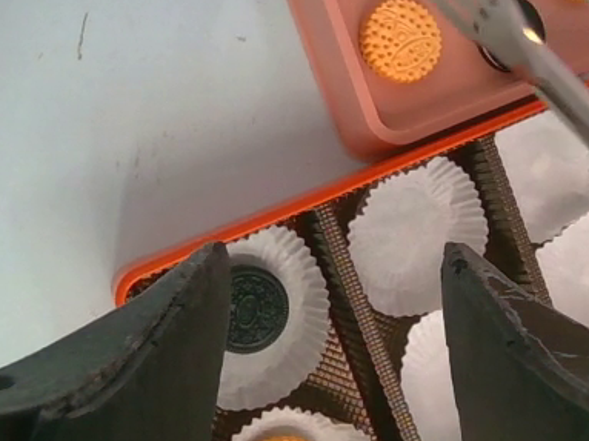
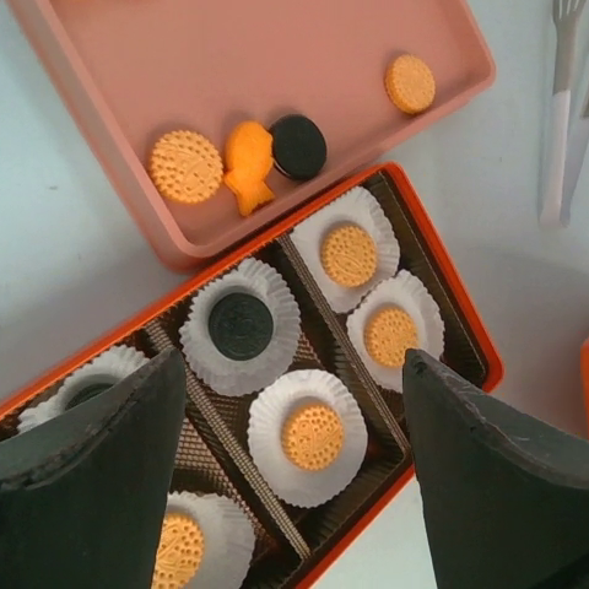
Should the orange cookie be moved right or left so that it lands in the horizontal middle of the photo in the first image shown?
left
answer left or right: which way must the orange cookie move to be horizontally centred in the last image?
right
